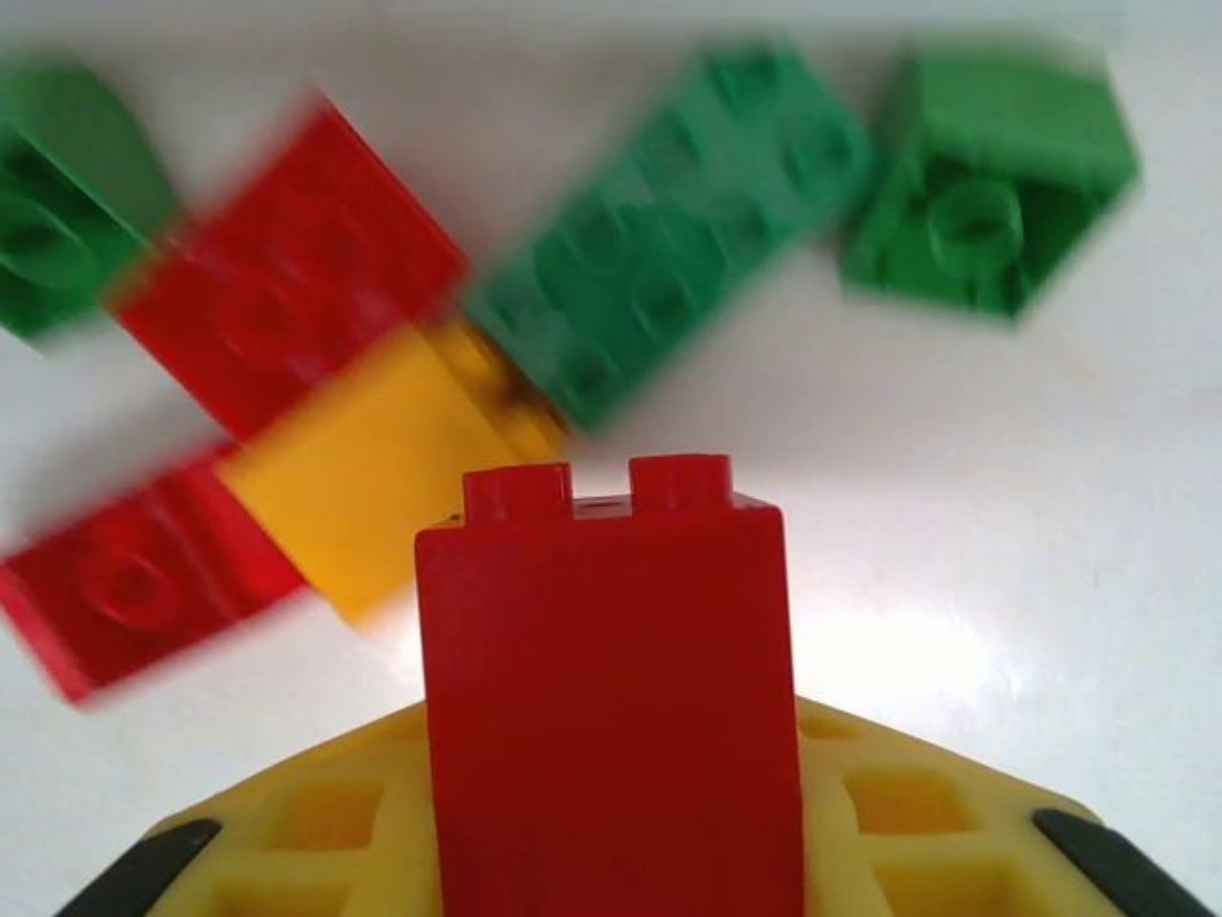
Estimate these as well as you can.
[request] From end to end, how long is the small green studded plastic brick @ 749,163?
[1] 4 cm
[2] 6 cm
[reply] [2]
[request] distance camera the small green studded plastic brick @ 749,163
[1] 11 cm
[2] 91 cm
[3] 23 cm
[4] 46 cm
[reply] [1]
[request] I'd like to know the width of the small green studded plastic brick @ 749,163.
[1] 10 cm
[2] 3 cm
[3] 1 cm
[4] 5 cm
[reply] [2]
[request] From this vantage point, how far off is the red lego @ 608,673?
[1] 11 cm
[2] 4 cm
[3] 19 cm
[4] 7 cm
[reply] [4]
